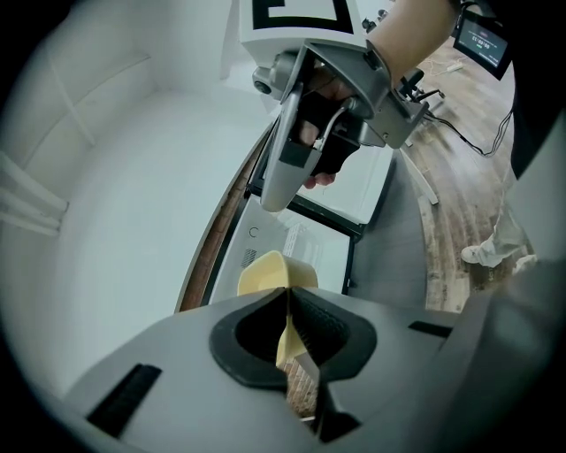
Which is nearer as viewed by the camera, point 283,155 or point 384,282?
point 283,155

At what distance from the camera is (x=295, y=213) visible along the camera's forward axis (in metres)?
0.468

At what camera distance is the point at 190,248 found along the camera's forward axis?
26.60 inches

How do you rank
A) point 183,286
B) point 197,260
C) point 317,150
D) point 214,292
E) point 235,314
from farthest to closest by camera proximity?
point 197,260 → point 183,286 → point 214,292 → point 317,150 → point 235,314

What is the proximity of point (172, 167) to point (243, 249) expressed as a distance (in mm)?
809

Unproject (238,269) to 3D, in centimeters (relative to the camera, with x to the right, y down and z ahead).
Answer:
(-19.8, 19.2, 54.6)

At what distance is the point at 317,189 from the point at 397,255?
0.336 metres

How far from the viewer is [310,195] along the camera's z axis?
41.7 cm

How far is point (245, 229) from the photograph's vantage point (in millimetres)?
594

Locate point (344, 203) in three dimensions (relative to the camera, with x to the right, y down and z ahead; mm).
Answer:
(212, -79, 442)

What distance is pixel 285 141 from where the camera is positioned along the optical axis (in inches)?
3.25

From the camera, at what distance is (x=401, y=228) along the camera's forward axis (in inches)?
13.93

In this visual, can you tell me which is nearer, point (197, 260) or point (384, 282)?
point (384, 282)

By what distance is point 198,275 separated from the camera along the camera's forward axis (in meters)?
0.747

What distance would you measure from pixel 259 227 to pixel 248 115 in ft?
4.167

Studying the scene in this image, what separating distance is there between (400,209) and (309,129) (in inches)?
19.37

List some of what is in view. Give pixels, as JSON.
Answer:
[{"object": "thin yellow wall", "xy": [274, 270]}]

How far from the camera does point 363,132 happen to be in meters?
0.093
